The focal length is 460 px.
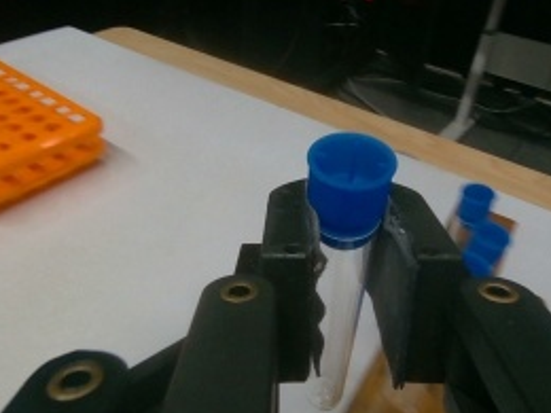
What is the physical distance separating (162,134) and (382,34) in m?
1.864

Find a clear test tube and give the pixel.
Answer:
(338, 314)

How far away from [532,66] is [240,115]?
4.642 ft

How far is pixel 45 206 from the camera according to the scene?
387 millimetres

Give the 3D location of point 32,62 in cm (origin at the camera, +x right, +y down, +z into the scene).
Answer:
(-31.3, -18.7, 60.3)

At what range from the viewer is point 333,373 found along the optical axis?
0.382ft

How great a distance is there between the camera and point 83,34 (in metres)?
0.683

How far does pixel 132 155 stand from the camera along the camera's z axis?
450 millimetres

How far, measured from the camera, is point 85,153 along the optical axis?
16.27 inches

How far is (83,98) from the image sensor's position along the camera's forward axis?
1.758ft

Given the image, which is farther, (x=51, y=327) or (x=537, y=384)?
(x=51, y=327)

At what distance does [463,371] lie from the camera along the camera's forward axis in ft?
0.229

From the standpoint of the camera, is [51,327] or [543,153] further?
[543,153]

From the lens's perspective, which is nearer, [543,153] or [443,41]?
[543,153]

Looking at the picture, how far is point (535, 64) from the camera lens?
1512 mm

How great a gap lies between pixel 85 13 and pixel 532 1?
150.1 centimetres

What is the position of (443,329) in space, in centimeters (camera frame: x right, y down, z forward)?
(2.8, 2.1, 7.6)

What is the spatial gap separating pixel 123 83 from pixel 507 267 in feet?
1.543
